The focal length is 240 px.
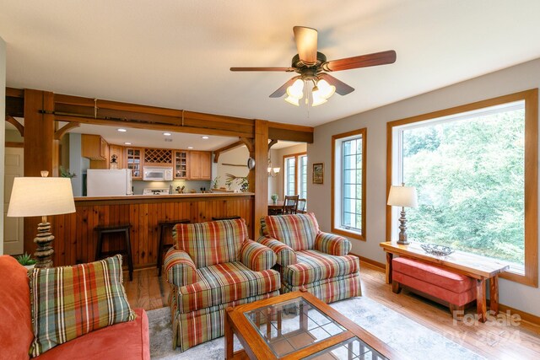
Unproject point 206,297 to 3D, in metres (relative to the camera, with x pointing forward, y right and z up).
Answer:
(1.90, -0.50, -0.91)

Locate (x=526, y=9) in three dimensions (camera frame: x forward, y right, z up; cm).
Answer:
(156, 164, 109)

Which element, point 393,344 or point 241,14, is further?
point 393,344

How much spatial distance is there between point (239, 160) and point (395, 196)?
19.0 feet

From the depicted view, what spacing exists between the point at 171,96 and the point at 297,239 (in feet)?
7.95

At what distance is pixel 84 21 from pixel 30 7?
0.27 meters

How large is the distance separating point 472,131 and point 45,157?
4.99 m

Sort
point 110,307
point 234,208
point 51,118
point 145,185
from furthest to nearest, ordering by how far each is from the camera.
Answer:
point 145,185, point 234,208, point 51,118, point 110,307

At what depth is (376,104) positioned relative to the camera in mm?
3486

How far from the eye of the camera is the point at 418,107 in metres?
3.15

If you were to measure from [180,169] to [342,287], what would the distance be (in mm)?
6181

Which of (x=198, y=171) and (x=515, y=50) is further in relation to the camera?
(x=198, y=171)

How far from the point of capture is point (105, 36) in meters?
1.84

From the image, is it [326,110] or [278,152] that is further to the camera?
[278,152]

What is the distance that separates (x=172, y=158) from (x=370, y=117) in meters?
5.73

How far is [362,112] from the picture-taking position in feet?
12.9

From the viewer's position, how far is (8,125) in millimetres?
4289

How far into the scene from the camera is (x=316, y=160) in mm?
5000

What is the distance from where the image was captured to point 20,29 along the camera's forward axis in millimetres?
1756

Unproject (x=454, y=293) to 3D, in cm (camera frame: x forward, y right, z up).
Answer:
(228, 172, -107)

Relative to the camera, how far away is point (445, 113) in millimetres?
2857

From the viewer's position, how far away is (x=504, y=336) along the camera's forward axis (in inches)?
80.8

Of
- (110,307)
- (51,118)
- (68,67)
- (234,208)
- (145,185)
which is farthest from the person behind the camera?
(145,185)
